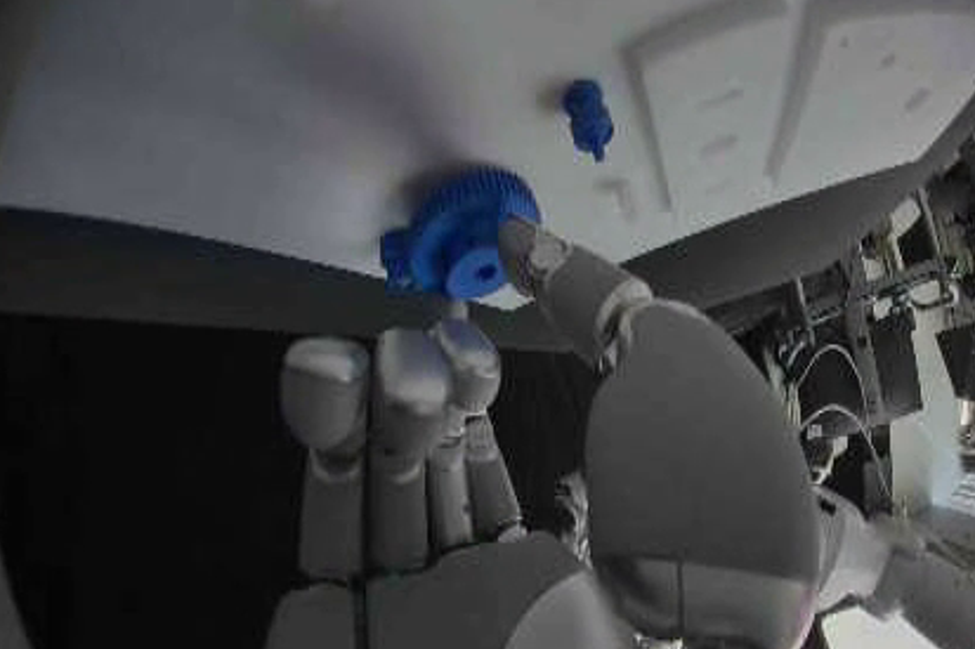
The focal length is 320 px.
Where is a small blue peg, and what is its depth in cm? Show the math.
Location: (589, 116)
Endpoints: (575, 82), (603, 159)
Apparent size = sqrt((603 - 575)**2 + (159 - 82)**2) = 82 px
Actual size ~ 2.3 cm
Distance = focal length * actual size / apparent size = 320 * 2.3 / 82 = 9.0 cm
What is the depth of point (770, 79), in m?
0.079
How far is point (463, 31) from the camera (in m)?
0.066
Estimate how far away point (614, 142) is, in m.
0.117
